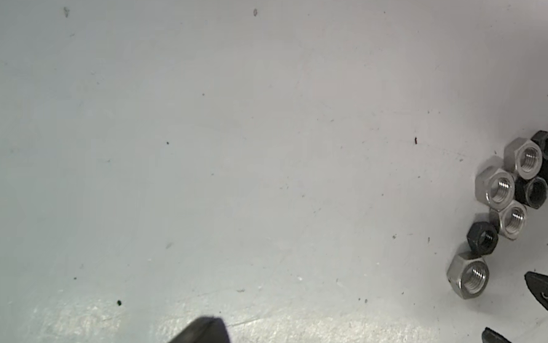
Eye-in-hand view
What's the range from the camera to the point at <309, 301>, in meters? Approximately 0.243 m.
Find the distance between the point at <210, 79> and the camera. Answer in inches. Approximately 8.3 in.
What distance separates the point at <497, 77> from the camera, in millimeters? Approximately 238 mm.
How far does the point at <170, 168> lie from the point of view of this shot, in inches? Approximately 8.5 in.
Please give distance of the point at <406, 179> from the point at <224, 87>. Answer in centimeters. Approximately 11.2 cm.
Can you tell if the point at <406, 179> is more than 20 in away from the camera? No.
